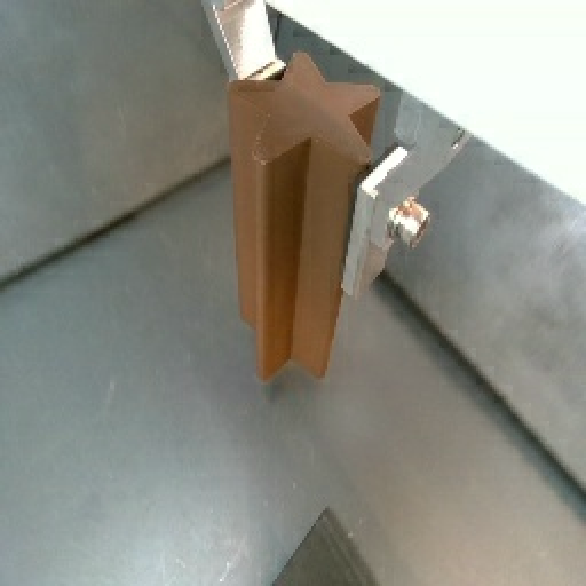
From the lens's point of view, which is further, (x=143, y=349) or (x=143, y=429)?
(x=143, y=349)

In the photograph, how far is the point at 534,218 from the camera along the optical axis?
0.207 m

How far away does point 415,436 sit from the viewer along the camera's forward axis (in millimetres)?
206

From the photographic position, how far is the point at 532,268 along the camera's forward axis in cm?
20.5

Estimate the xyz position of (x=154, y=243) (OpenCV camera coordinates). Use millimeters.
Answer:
(-95, -28, 260)

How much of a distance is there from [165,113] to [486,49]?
0.822ft

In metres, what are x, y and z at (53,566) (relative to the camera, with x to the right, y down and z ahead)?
(-0.108, 0.094, 0.165)

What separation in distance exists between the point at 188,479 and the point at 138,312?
3.55 inches

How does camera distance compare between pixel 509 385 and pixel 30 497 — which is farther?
pixel 509 385

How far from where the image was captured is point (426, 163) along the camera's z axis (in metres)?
0.097

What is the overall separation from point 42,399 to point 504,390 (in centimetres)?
26.5

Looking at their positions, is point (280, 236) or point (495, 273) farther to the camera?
point (495, 273)

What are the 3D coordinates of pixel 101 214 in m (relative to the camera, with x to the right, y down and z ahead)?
(-0.131, -0.043, 0.253)

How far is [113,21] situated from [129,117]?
48 millimetres

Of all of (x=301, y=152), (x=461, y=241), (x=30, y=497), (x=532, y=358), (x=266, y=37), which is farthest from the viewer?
(x=461, y=241)

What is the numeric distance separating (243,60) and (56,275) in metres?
0.183

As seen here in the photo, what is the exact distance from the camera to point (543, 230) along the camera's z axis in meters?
0.204

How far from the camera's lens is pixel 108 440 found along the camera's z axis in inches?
7.59

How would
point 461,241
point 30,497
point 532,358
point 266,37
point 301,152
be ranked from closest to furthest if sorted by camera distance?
point 301,152 < point 266,37 < point 30,497 < point 532,358 < point 461,241

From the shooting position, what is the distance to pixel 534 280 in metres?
0.204

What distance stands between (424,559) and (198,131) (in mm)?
262

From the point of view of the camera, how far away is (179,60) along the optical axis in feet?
0.883

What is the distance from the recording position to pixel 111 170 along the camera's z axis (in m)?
0.253
